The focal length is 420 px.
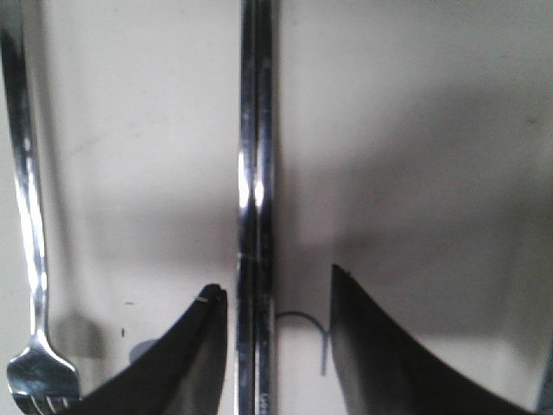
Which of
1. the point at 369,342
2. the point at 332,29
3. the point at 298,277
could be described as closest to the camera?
the point at 369,342

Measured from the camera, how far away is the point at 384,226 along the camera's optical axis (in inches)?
4.98

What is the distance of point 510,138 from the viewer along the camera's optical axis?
117 mm

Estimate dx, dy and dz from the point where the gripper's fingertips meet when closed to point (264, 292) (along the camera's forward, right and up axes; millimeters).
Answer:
(16, -6, 2)

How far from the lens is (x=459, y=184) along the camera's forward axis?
4.78 inches

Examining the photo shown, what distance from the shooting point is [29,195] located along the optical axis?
130 millimetres

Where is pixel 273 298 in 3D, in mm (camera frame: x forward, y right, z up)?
(134, 0, -32)

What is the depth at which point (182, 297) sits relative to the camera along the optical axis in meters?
0.14

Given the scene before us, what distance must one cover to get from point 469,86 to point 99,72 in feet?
0.33

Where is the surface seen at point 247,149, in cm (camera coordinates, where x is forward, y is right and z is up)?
(12.3, -0.8, 1.4)

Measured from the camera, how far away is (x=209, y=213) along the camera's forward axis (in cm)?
13.0

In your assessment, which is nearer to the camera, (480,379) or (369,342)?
(369,342)

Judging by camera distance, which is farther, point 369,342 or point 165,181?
point 165,181

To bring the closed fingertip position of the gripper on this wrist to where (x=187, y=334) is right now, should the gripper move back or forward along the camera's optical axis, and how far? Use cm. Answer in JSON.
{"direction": "back", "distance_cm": 3.0}

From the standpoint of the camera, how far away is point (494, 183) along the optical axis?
0.12 meters

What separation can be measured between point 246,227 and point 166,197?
26 mm

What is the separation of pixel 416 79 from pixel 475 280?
0.06m

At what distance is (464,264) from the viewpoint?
0.419 feet

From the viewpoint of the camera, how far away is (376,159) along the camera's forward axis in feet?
0.40

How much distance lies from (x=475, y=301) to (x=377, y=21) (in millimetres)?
87

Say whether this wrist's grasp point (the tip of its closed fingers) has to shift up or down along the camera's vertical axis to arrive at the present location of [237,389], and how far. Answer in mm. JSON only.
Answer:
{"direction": "down", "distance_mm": 31}

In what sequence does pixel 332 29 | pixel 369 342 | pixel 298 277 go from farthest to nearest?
pixel 298 277 → pixel 332 29 → pixel 369 342

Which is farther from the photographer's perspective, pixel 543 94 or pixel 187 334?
pixel 543 94

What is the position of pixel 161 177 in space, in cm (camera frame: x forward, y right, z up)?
(12.8, -3.4, 0.6)

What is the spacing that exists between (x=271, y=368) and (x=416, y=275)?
0.06m

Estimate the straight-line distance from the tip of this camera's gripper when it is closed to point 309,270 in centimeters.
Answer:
2.0

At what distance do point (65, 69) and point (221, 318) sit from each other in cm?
8.3
